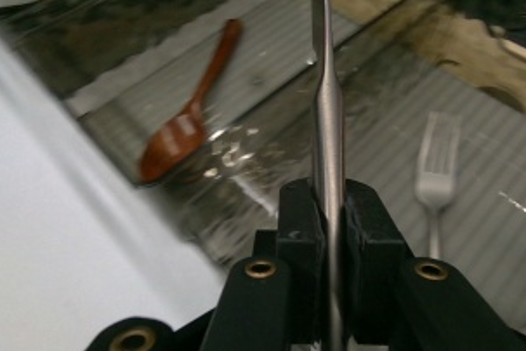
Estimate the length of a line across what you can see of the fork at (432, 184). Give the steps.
Actual size ≈ 2.6 cm
Endpoints: (416, 183), (456, 186)
Apparent size = √((456 − 416)² + (186 − 183)²) = 40 px
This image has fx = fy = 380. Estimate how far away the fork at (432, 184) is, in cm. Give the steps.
Distance = focal length × actual size ÷ apparent size = 380 × 2.6 ÷ 40 = 24.7 cm
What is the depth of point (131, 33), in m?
0.314
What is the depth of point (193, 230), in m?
0.229
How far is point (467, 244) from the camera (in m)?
0.231
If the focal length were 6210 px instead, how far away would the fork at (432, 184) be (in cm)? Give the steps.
Distance = focal length × actual size ÷ apparent size = 6210 × 2.6 ÷ 40 = 403.6 cm
